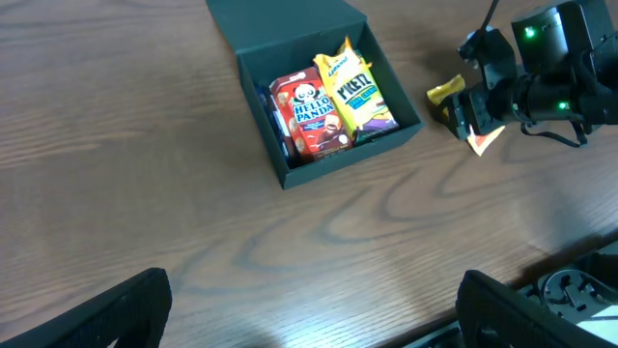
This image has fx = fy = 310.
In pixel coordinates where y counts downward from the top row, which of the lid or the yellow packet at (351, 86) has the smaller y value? the lid
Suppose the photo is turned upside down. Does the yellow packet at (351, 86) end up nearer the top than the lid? yes
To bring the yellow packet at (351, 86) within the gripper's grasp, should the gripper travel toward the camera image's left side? no
